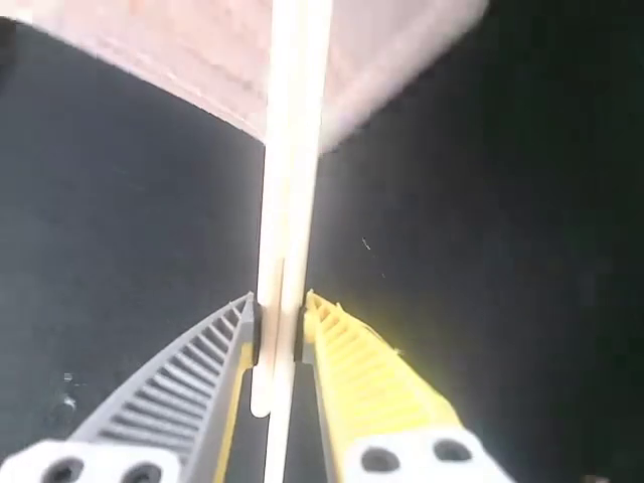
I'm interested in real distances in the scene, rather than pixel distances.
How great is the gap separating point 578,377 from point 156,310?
0.250m

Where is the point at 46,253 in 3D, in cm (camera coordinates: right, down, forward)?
(-19.5, 1.3, 34.0)

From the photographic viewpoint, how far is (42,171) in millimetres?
341

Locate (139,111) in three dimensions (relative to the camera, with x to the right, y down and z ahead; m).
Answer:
(-0.116, -0.084, 0.311)

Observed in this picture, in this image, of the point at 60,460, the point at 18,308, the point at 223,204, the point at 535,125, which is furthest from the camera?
the point at 18,308

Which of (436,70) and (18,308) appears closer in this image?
(436,70)

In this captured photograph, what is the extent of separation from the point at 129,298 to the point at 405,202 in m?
0.202

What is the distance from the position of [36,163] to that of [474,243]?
0.313m

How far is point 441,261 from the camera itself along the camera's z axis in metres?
0.235

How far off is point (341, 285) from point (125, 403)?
0.181 metres

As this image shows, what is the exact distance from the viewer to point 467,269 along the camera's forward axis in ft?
0.748

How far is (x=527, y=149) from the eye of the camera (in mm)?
222

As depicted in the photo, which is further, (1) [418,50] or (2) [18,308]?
(2) [18,308]

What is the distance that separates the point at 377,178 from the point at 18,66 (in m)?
0.285

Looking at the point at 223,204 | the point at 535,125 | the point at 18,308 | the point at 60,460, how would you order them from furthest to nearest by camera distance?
the point at 18,308 > the point at 223,204 > the point at 535,125 > the point at 60,460

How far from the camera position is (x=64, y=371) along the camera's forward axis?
1.109ft

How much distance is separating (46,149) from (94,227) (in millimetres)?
73

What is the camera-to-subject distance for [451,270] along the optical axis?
0.760ft

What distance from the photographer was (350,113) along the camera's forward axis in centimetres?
26.2

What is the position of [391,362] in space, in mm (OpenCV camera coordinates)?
(18, 27, 98)

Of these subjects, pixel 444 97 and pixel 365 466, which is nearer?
pixel 365 466

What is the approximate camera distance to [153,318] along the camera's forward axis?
316 mm

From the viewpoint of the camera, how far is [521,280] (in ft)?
0.708
